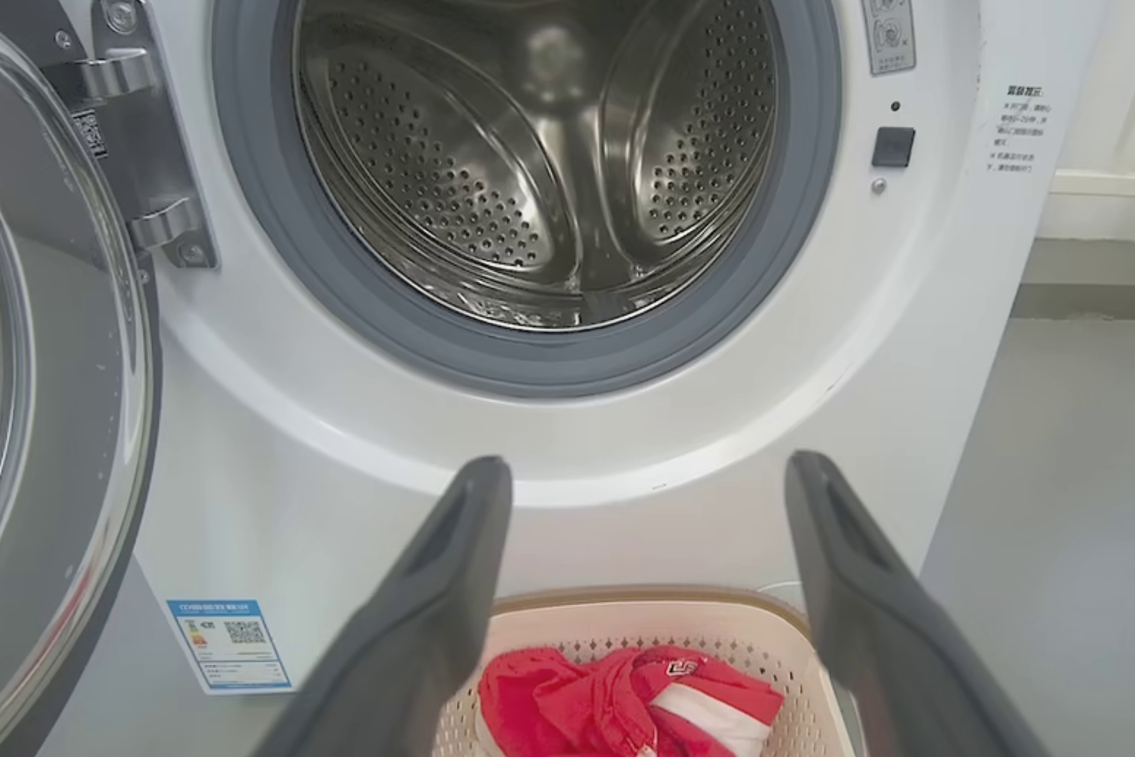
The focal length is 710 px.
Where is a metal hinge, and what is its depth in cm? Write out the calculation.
Pixel: (116, 94)
Opposite edges: (92, 18), (156, 248)
Span in pixels = √((156 − 92)² + (248 − 18)²) = 239 px
Actual span ≈ 11.6 cm
Depth = focal length × actual span ÷ span in pixels = 710 × 11.6 ÷ 239 = 34.5 cm
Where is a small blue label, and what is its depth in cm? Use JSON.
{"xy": [227, 634], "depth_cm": 56.3}
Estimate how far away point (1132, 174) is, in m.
1.453
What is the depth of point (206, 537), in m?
0.506
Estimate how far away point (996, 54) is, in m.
0.378
